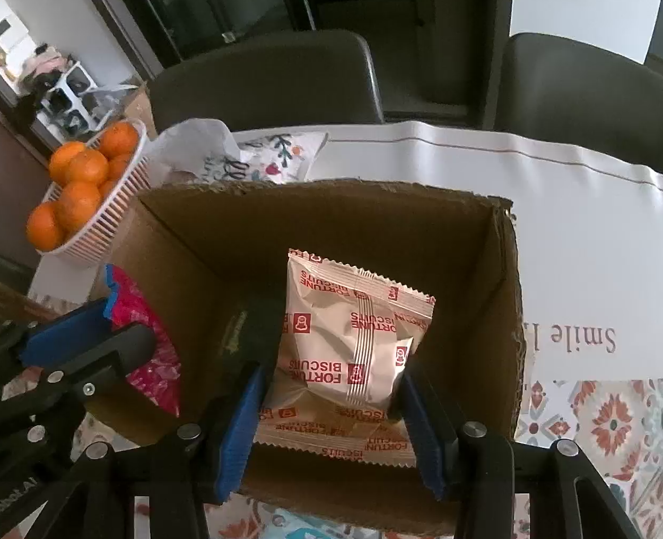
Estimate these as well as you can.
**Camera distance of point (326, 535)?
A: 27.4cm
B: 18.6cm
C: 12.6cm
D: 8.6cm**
B

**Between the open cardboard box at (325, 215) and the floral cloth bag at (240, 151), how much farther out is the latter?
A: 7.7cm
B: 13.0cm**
B

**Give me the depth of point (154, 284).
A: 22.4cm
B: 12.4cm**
A

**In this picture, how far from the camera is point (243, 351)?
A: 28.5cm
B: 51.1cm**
A

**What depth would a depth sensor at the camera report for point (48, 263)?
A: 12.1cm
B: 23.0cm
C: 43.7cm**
C

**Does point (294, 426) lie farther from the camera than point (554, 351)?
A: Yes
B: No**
B

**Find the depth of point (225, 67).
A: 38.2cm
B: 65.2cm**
A

